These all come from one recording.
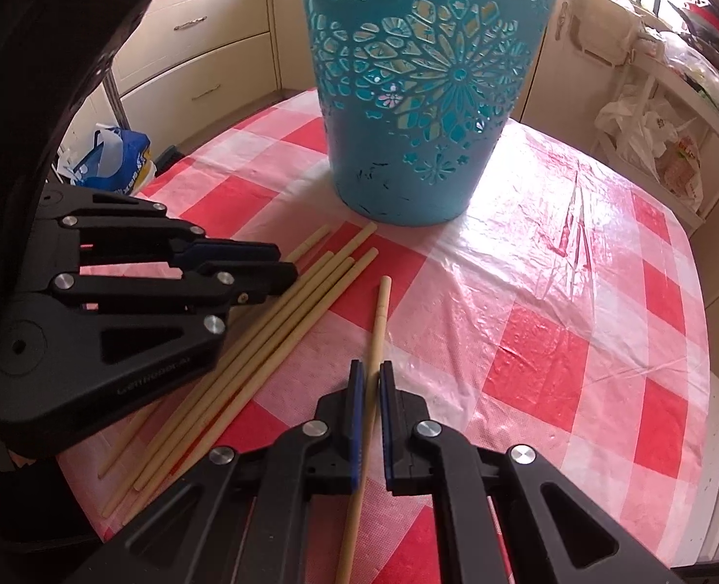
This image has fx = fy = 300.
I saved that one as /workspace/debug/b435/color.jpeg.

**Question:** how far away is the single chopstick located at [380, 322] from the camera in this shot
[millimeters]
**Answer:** around 142 mm

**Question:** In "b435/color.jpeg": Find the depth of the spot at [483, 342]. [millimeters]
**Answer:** around 138 mm

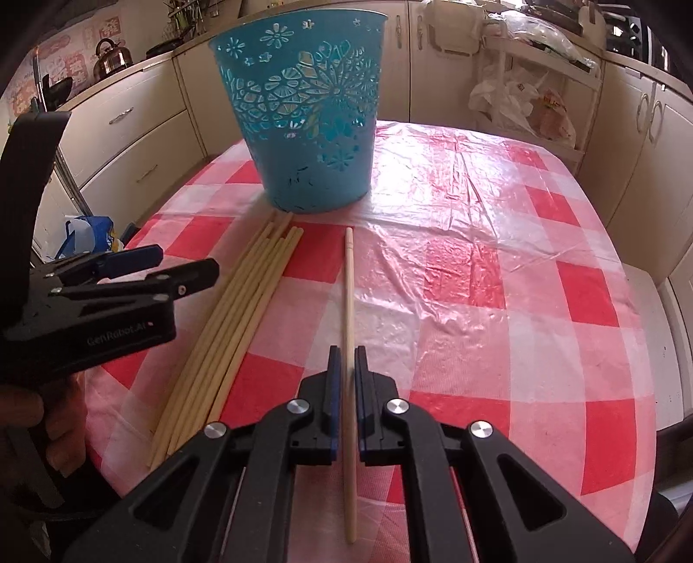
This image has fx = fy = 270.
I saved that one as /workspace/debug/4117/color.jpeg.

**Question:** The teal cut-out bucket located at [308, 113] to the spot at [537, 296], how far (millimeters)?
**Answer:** around 193 mm

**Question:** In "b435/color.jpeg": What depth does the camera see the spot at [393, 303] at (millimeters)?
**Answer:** around 151 mm

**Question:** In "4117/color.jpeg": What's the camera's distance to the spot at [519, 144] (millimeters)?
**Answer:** around 290 mm

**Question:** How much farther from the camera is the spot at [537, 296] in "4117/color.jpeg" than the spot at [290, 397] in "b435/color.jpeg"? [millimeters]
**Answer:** 23 mm

